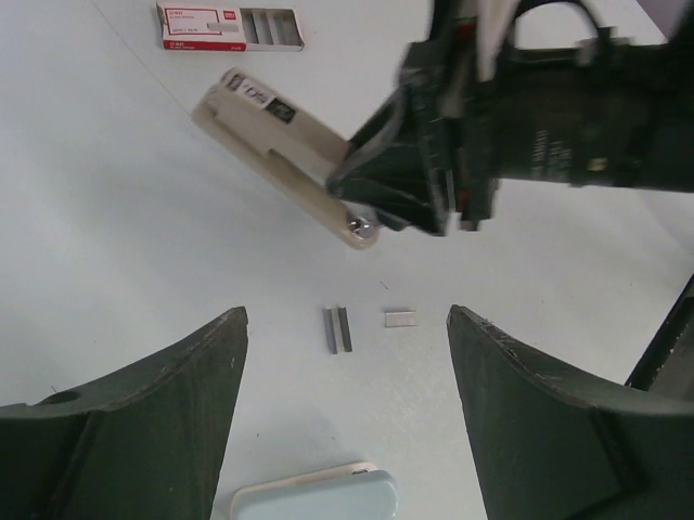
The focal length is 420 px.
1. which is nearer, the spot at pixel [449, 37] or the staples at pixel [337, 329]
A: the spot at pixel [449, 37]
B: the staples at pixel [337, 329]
A: the spot at pixel [449, 37]
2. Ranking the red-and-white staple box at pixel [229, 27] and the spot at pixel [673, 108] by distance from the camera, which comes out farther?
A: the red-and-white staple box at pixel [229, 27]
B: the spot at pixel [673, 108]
A: the red-and-white staple box at pixel [229, 27]
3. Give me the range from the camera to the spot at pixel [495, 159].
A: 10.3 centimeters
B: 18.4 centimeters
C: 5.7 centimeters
B: 18.4 centimeters
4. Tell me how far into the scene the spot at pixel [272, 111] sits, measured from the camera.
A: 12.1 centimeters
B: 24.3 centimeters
B: 24.3 centimeters
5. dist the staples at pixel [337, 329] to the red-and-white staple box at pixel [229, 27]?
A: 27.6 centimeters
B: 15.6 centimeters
A: 27.6 centimeters
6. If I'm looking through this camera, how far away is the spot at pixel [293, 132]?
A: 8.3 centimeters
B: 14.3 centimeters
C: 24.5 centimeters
C: 24.5 centimeters
